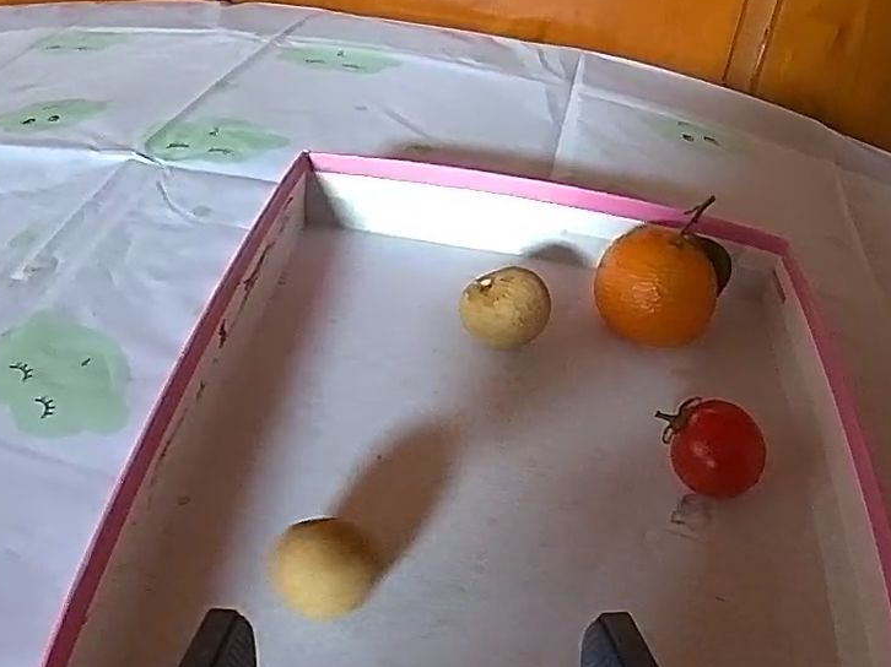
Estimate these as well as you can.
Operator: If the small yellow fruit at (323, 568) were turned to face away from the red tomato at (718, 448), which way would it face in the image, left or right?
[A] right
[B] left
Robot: B
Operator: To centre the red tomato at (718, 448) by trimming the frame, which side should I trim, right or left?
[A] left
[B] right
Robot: A
